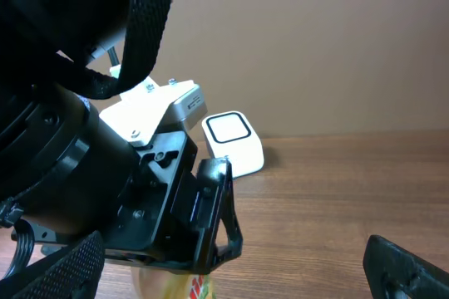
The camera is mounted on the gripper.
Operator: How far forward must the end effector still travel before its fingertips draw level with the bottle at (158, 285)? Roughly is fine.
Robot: Approx. 0.05 m.
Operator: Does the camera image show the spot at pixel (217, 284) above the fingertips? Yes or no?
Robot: No.
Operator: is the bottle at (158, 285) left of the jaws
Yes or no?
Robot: Yes.
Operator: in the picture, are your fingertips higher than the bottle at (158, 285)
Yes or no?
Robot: Yes.
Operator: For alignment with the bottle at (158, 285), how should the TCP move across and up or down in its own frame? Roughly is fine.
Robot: 0.05 m left and 0.08 m down.
